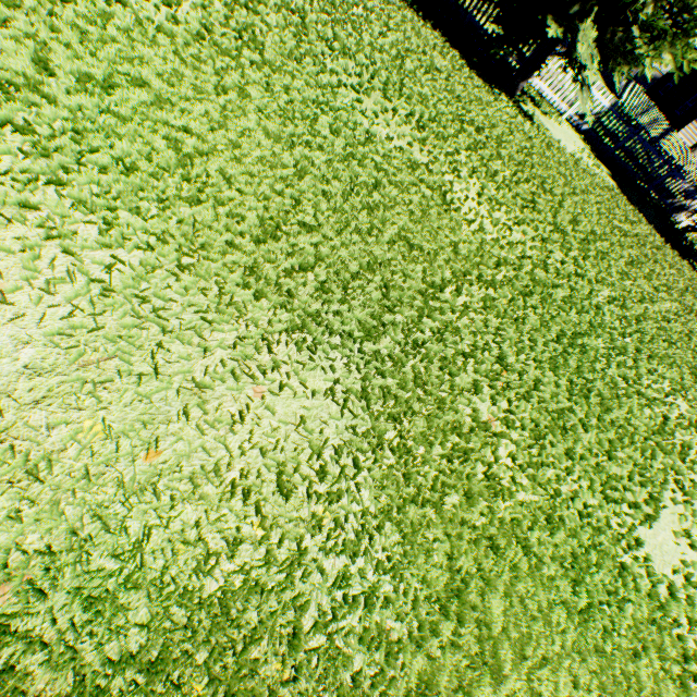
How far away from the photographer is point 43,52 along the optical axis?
278 cm

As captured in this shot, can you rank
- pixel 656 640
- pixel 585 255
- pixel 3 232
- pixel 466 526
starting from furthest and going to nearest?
pixel 585 255 → pixel 656 640 → pixel 466 526 → pixel 3 232

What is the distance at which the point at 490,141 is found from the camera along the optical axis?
7.50 m

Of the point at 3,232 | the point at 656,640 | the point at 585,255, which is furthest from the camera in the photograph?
the point at 585,255

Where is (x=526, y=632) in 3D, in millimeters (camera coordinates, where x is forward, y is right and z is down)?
(2588, 1322, 2107)

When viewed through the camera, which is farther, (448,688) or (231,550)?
(448,688)

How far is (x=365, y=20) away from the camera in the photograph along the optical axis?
6.97 m

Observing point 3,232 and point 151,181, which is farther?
point 151,181

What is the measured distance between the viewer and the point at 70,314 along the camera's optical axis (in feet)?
6.79

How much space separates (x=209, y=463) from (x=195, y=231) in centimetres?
180

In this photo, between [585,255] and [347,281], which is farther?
[585,255]

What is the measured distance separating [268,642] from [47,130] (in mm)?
3659

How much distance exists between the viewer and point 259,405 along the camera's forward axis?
7.70ft

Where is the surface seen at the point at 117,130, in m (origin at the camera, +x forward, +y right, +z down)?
(2.77, -1.84, -1.73)

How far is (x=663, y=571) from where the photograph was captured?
12.4 feet

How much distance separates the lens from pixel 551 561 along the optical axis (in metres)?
3.02

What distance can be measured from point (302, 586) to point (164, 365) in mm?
1573

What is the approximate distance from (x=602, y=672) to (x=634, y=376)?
4.41m

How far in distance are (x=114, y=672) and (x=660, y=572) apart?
497 centimetres

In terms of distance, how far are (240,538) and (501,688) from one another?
202 cm

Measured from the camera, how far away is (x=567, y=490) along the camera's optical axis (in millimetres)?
3584

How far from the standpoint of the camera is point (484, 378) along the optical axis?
368 cm

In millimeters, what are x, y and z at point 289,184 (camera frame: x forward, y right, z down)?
(3506, -597, -1649)
